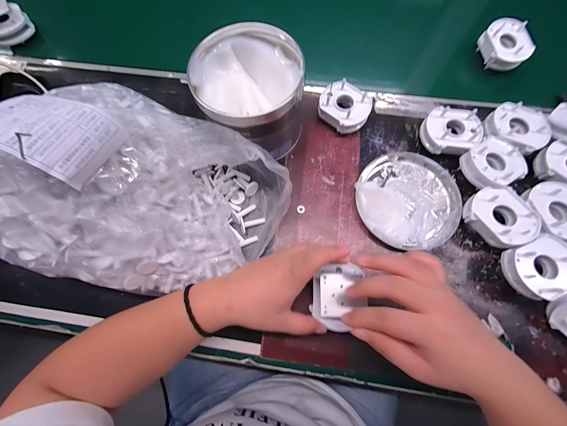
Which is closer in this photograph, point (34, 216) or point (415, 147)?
point (34, 216)

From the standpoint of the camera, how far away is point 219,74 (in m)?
0.294

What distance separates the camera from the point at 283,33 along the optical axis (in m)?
0.271

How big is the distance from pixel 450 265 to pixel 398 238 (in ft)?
0.243

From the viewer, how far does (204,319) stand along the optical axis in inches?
9.00

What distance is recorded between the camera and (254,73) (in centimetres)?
31.4

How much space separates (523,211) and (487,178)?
53 millimetres

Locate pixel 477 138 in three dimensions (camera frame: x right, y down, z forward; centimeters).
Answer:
(24.8, -9.6, 31.0)

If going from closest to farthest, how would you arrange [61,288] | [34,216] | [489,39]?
[34,216] < [61,288] < [489,39]

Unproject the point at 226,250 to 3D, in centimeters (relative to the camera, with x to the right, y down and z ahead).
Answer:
(-6.8, 4.5, 28.9)

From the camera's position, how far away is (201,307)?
23.2cm

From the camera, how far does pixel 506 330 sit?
27.2cm

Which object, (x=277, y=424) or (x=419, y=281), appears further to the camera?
(x=277, y=424)

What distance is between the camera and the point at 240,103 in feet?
0.965

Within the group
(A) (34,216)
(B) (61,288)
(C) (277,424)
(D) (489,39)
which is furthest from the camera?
(D) (489,39)

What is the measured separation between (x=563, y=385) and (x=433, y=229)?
200mm

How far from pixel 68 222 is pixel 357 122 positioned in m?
0.348

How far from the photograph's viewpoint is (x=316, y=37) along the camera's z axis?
709 mm

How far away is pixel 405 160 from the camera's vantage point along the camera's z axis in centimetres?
33.5

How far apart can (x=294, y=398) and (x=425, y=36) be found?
0.970m

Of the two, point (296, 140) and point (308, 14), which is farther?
point (308, 14)

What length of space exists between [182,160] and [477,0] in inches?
33.43

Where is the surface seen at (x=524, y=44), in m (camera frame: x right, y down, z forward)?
(0.352, -0.245, 0.353)
